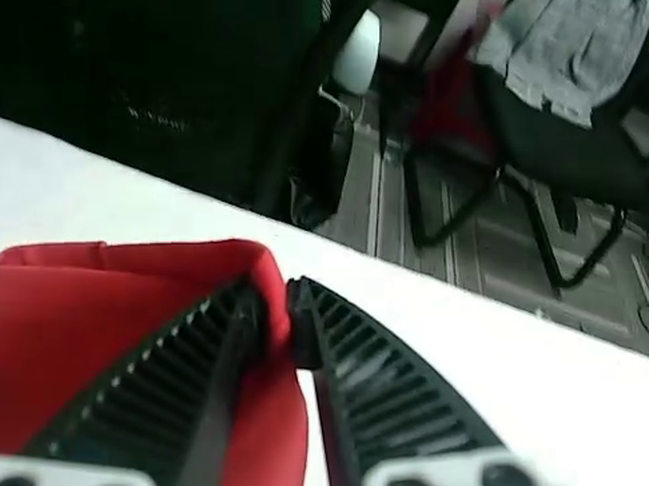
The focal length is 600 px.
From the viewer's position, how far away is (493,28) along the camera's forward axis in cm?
156.2

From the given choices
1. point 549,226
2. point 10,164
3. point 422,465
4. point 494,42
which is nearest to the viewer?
point 422,465

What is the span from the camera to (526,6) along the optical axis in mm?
1522

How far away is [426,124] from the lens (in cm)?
192.1

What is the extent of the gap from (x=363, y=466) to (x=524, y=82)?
1692 mm

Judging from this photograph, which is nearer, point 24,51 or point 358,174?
point 24,51

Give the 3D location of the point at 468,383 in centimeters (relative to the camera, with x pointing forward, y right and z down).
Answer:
(51.6, 12.1, 11.8)

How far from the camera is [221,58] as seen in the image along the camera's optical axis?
717 millimetres

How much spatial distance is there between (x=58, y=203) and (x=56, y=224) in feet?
0.079

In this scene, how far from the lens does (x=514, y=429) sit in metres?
0.502

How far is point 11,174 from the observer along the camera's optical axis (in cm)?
48.6

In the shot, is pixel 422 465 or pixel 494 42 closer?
pixel 422 465

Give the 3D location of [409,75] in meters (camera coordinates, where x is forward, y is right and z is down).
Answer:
(2.003, 0.285, -0.564)

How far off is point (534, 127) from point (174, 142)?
1052mm

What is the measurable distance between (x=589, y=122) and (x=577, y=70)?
16.0 centimetres

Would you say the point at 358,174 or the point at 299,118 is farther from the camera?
the point at 358,174

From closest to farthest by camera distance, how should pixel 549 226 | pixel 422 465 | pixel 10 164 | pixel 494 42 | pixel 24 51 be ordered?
1. pixel 422 465
2. pixel 10 164
3. pixel 24 51
4. pixel 494 42
5. pixel 549 226

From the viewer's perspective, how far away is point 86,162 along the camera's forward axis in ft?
1.730

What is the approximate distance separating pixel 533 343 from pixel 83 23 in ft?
2.037

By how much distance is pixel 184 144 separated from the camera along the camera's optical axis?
31.95 inches

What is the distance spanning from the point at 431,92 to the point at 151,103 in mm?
1347

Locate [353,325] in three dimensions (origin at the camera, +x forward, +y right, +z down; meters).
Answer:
(0.119, 0.006, 0.016)

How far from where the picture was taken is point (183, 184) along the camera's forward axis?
2.779 ft
